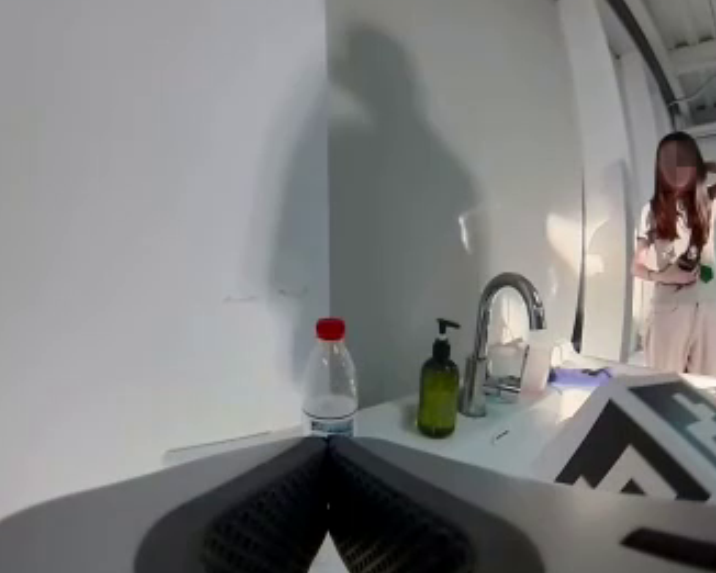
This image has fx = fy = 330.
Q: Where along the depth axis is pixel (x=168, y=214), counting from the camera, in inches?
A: Its depth is about 14.4 in.
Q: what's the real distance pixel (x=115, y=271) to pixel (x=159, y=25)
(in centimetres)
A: Best guess: 33.8 cm.
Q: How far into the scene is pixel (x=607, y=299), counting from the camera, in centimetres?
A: 157.0 cm.
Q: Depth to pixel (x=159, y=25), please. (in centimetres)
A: I'd estimate 32.7 cm.
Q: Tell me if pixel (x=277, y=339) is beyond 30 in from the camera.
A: No
